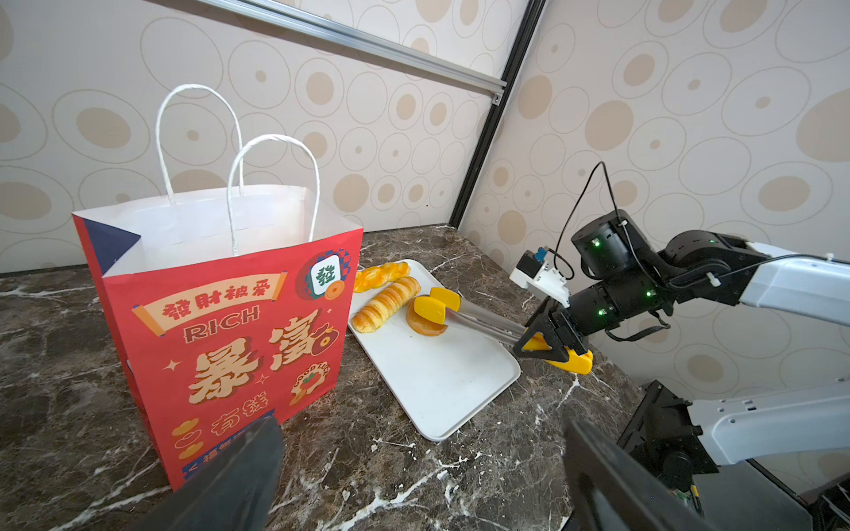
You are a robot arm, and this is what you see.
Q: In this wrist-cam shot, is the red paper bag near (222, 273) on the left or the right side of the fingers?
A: left
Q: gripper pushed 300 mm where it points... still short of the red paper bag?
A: No.
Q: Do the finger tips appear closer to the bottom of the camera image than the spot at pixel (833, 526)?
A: No.
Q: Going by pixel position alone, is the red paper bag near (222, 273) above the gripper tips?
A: Yes.
